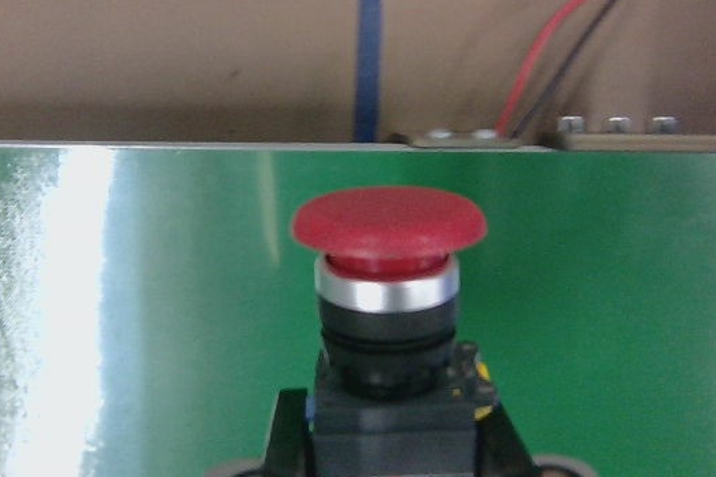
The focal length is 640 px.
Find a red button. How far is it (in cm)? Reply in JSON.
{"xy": [387, 230], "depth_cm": 13.1}
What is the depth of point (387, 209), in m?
0.143
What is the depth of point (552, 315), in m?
0.205
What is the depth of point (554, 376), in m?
0.208
